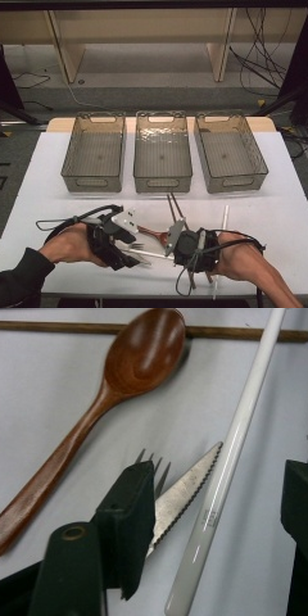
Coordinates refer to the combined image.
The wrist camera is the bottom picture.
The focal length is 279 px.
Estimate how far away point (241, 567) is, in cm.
16.6
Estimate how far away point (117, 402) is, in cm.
17.2
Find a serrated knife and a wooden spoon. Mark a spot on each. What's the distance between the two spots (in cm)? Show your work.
Serrated knife: pixel (184, 494), depth ≈ 15.6 cm
Wooden spoon: pixel (117, 385), depth ≈ 16.9 cm
Difference across the image ≈ 7.7 cm
Depth difference = 16.9 − 15.6 = 1.3 cm
Straight-line distance = √(difference across the image² + depth difference²) = √(7.7² + 1.3²) = 7.8 cm
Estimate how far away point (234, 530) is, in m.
0.170
